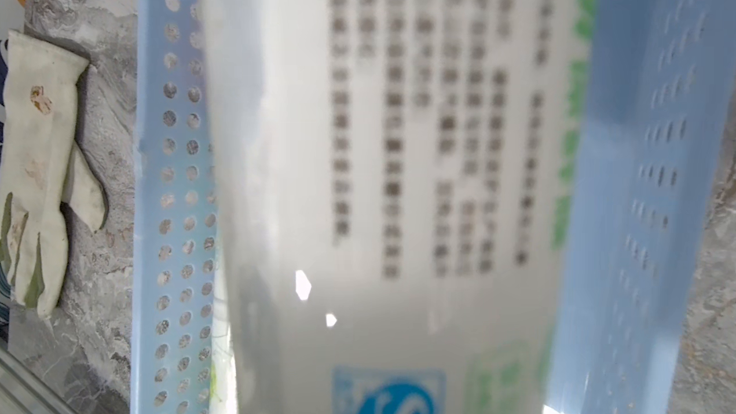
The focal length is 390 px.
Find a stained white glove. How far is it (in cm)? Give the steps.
Position in the image: (40, 176)
Endpoints: (38, 314), (64, 50)
Span in pixels = sqrt((64 - 38)**2 + (314 - 50)**2) = 265 px
Actual span ~ 24.2 cm
Distance = focal length * actual span / span in pixels = 390 * 24.2 / 265 = 35.6 cm
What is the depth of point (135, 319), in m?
0.223
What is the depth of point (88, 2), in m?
0.344
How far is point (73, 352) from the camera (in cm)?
39.2
